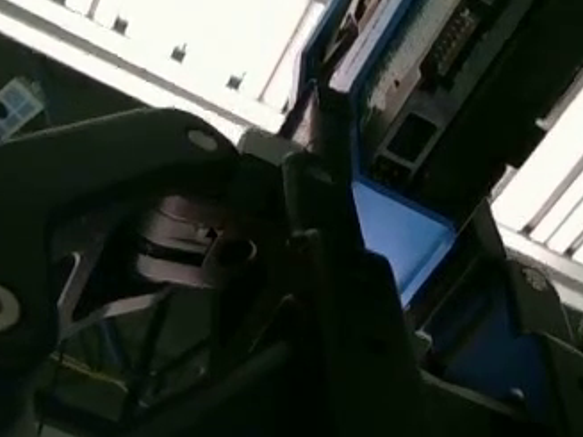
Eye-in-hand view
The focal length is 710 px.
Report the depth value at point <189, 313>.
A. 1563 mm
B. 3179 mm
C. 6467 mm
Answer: A
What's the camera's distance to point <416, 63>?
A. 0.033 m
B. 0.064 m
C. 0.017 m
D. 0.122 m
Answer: D
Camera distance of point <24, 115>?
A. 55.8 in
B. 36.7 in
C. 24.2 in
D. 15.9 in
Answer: A
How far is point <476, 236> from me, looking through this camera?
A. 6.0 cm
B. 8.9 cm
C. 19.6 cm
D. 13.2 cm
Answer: D
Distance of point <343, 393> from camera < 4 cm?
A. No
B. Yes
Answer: A
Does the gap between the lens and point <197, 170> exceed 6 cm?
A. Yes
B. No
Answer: A
